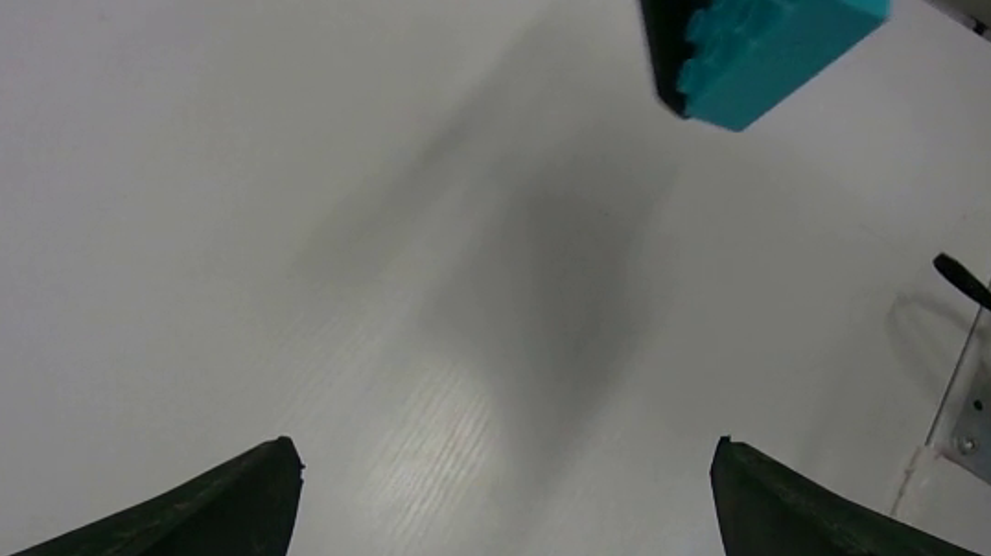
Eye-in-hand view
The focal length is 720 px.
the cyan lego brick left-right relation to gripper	right
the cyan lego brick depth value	17 cm
